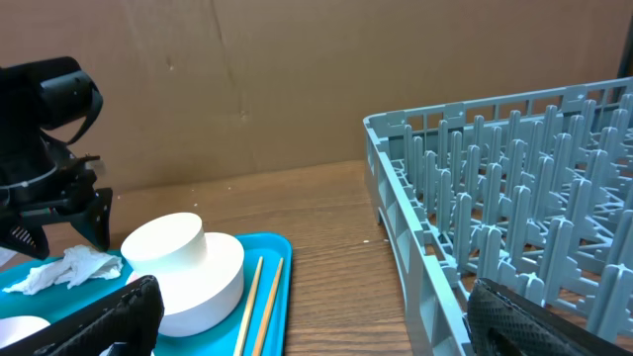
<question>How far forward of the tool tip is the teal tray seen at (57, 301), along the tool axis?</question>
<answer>215 millimeters</answer>
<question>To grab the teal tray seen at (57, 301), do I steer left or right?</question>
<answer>left</answer>
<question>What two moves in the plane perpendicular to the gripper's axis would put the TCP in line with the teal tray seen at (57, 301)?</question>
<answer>left 314 millimeters, then down 228 millimeters</answer>
